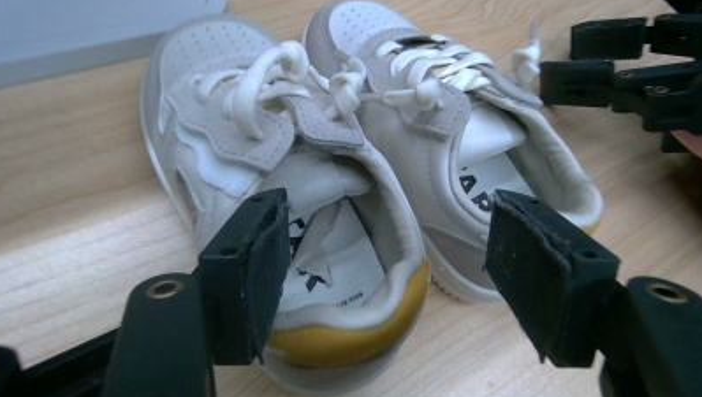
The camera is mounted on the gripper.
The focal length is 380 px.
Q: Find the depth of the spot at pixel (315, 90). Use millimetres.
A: In camera coordinates, the spot at pixel (315, 90) has a depth of 118 mm.
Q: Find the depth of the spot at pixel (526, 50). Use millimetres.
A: In camera coordinates, the spot at pixel (526, 50) has a depth of 217 mm.
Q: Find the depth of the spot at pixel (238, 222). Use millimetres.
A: In camera coordinates, the spot at pixel (238, 222) has a depth of 79 mm.
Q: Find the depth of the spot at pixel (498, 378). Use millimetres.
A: In camera coordinates, the spot at pixel (498, 378) has a depth of 161 mm.
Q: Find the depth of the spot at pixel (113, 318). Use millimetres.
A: In camera coordinates, the spot at pixel (113, 318) has a depth of 140 mm.
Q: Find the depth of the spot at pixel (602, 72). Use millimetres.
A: In camera coordinates, the spot at pixel (602, 72) has a depth of 197 mm.
